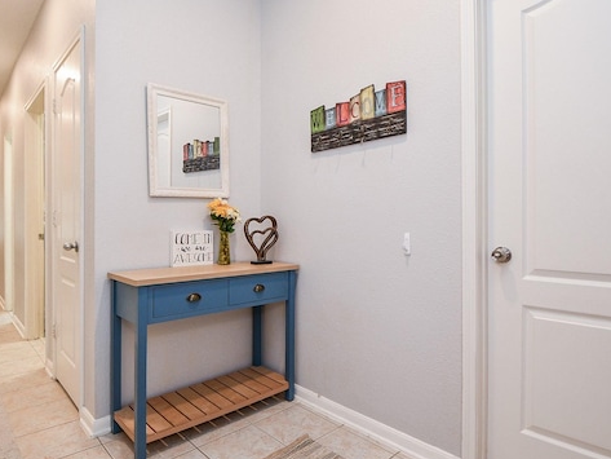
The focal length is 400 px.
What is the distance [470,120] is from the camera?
5.55 ft

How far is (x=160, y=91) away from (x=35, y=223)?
6.90 feet

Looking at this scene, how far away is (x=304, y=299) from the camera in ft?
7.86

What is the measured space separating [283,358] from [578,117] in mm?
1909

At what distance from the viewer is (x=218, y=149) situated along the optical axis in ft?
7.93

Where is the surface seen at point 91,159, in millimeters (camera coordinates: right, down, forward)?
(-1091, -355, 1953)

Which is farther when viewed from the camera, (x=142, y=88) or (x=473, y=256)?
(x=142, y=88)

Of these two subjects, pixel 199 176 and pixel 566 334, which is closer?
pixel 566 334

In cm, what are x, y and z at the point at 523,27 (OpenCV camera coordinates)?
(84, -78, 164)

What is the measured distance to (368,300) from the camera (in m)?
2.05

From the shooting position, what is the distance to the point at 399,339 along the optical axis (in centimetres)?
193

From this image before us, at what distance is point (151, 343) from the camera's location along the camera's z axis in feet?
7.04

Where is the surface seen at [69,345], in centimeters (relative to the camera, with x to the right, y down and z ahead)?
(-144, 71, 232)

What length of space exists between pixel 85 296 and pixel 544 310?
6.90ft

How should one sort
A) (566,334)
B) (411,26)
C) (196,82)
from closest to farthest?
(566,334) < (411,26) < (196,82)

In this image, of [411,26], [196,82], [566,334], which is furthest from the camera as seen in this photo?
[196,82]

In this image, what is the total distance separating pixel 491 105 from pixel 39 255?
3.68 meters

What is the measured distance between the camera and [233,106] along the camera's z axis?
2505 mm

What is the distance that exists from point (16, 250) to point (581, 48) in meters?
4.73

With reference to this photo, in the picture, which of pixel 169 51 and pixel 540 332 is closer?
pixel 540 332

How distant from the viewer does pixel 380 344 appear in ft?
6.58

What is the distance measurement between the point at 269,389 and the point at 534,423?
4.19 feet

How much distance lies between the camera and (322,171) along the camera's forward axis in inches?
89.5
